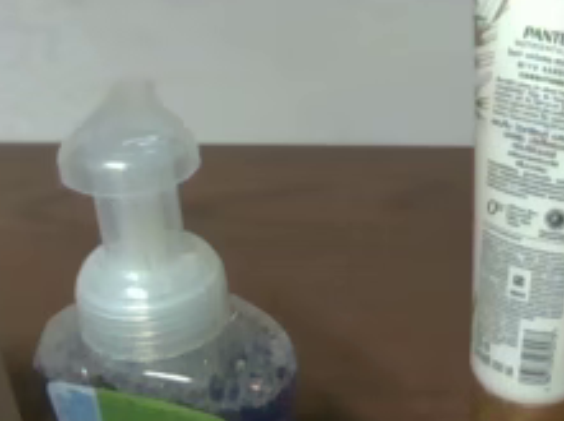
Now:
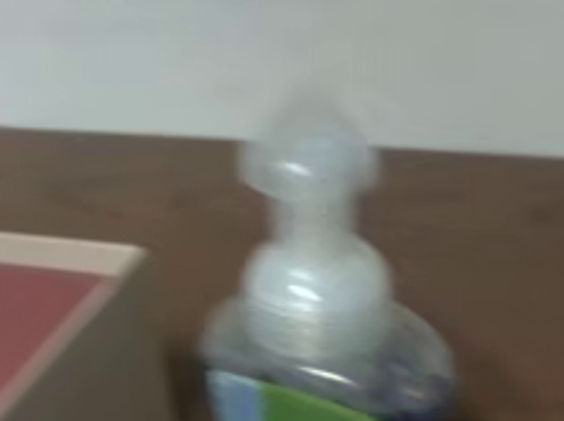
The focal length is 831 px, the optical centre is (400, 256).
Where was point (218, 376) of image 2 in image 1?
[56, 387]
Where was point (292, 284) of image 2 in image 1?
[123, 286]
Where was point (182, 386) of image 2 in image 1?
[30, 401]
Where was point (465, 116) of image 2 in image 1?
[327, 109]
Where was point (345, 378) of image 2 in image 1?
[185, 378]
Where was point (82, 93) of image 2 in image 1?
out of view
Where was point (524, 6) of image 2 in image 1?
out of view
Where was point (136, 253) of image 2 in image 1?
out of view
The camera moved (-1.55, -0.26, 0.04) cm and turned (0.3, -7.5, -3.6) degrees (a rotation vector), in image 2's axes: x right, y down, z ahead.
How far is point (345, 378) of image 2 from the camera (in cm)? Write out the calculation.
In image 1: (185, 378)
Lens distortion: small
Corrected for the turn = (185, 378) rotated by (-0.3, 7.5, 3.6) degrees = (291, 369)
Shift in x = 291 − 345 = -54 px
Pixels from centre = 291 − 400 = -109 px
Depth = (focal length × move right − pixels from centre × move ahead) ÷ shift = (831 × (-1.55) − (-109) × 0.04) ÷ (-54) = (-1288.05 − (-4.36)) ÷ (-54) = -1283.69 ÷ (-54) = 23.8 cm
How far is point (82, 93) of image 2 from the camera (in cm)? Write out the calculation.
In image 1: out of view, so can't triangulate
Depth ≈ 64.5 cm
